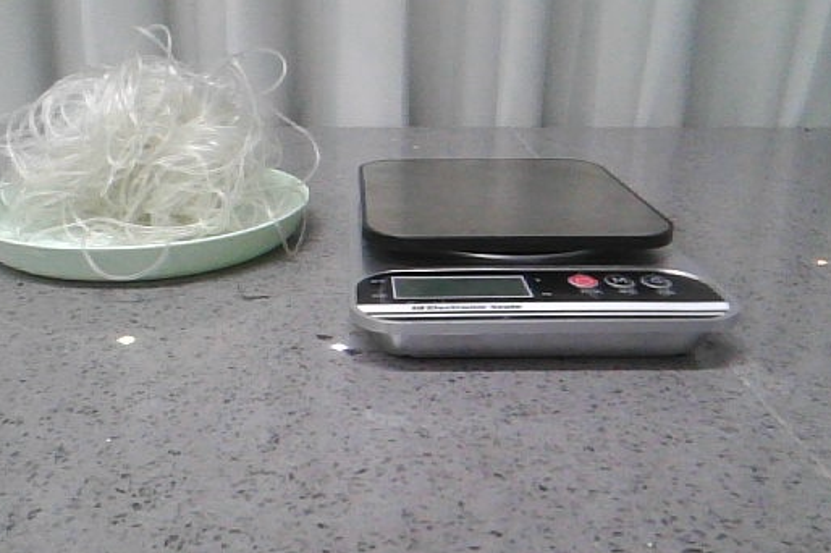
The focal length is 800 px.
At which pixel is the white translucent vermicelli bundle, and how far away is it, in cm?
(107, 159), 41.1 cm
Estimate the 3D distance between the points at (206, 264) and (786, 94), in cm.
63.8
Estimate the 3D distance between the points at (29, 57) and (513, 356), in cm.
66.1
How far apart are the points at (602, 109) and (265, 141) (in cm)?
34.6
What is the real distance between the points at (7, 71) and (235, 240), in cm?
50.7
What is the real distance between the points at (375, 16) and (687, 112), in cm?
33.8
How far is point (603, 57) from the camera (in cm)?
80.3
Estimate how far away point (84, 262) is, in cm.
36.4
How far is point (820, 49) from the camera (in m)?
0.733
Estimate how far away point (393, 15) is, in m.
0.726
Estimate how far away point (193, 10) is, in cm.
79.4
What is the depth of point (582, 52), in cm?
80.1
